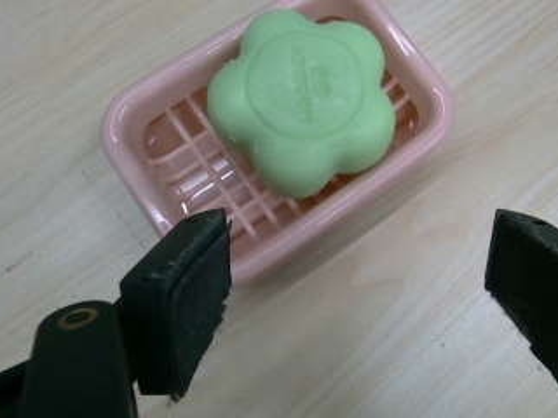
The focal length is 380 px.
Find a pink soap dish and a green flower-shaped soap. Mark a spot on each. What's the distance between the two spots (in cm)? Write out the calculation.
Pink soap dish: pixel (185, 176), depth ≈ 15.6 cm
Green flower-shaped soap: pixel (302, 107), depth ≈ 12.2 cm
Offset across the image ≈ 5.4 cm
Depth offset = 15.6 − 12.2 = 3.4 cm
Total distance = √(offset across the image² + depth offset²) = √(5.4² + 3.4²) = 6.4 cm
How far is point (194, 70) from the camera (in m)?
0.147
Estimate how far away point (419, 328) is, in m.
0.164
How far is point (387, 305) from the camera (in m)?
0.165
